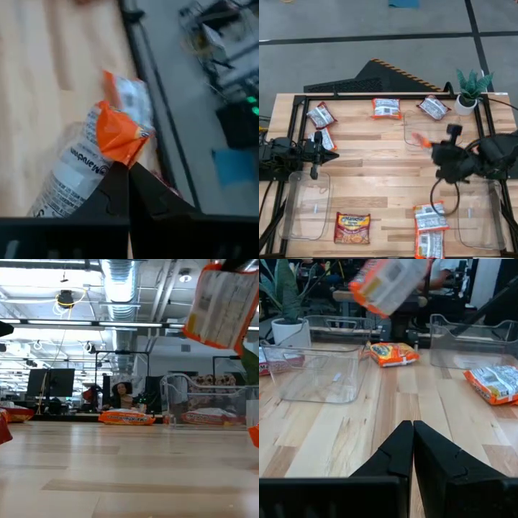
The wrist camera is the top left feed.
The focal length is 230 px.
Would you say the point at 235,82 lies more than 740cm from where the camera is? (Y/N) N.
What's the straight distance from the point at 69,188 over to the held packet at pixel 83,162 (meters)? 0.013m.
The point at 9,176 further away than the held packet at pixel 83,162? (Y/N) Y.
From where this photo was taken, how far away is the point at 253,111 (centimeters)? 282.0cm.
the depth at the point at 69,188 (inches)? 3.9in.
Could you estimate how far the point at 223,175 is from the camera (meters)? 2.680m.
